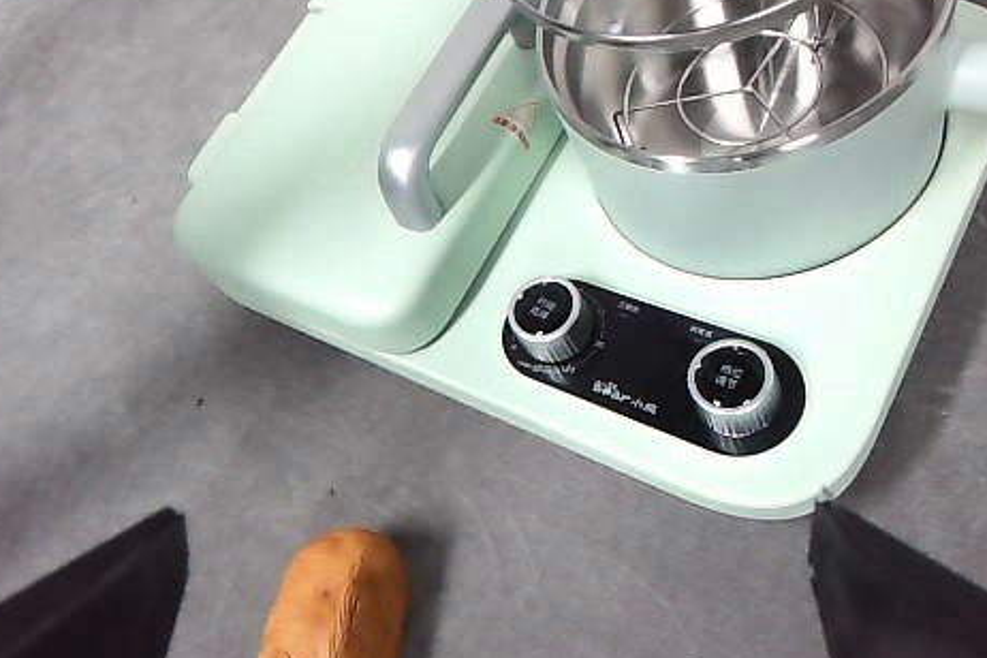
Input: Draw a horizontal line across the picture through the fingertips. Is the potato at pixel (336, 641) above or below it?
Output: below
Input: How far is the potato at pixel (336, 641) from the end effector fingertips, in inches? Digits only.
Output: 11.9
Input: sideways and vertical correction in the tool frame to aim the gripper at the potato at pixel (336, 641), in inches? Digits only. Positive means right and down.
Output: -2.6, 7.9
